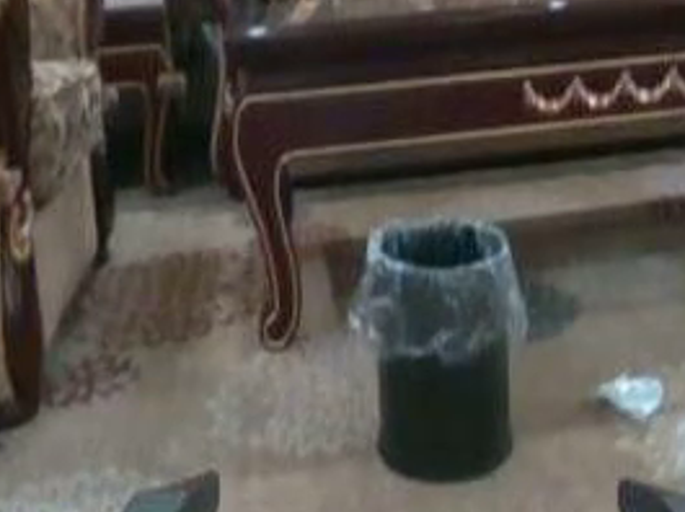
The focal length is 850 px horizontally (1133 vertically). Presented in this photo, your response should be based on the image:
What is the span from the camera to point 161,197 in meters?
2.907

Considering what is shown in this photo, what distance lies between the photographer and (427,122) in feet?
5.530

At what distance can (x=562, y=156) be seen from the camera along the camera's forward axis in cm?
286.1

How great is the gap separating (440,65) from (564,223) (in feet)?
2.571

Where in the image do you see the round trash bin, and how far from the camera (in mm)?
(443, 347), 1227 mm

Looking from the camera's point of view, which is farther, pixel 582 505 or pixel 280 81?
pixel 280 81

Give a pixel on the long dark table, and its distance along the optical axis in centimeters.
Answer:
(600, 58), 171.1 centimeters

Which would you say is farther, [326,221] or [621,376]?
[326,221]

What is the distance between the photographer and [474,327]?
1227mm

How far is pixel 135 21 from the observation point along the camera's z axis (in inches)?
108.69

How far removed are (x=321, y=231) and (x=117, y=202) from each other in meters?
0.831

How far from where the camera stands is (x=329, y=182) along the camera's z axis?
2.801 metres

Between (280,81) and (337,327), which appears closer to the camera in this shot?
(280,81)

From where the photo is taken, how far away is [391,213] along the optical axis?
2514 millimetres

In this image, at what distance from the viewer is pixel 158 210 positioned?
2778mm

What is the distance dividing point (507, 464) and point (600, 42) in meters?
0.754

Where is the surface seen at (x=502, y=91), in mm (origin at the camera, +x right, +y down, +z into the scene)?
(335, -258, 1705)

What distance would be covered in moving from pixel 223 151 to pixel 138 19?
44.4 cm

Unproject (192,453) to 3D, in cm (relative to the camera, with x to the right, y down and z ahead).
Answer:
(-24.9, 24.6, 142.7)
